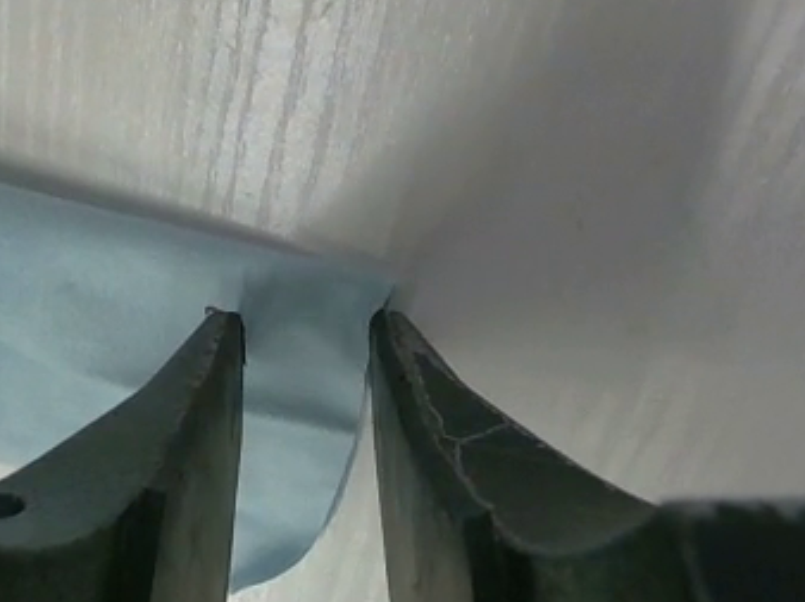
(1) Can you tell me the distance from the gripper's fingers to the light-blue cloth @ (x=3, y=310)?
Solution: 5.8 cm
